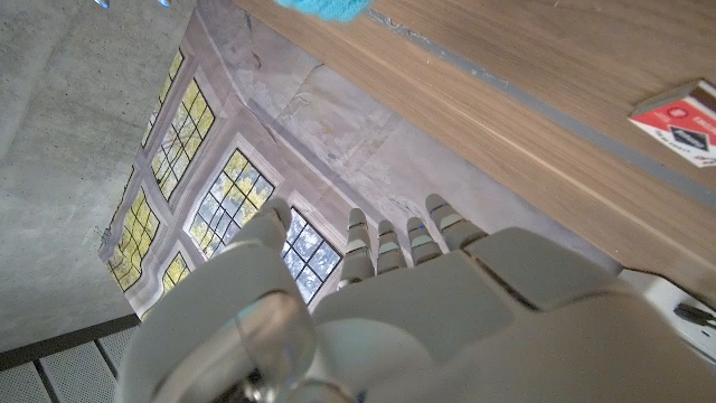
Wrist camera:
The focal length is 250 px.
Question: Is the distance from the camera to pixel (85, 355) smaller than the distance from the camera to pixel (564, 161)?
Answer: no

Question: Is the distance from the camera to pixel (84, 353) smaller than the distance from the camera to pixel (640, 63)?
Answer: no

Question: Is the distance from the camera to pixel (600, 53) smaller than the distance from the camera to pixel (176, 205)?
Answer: yes

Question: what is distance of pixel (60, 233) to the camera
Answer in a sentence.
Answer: The camera is 36.5 inches from pixel (60, 233).

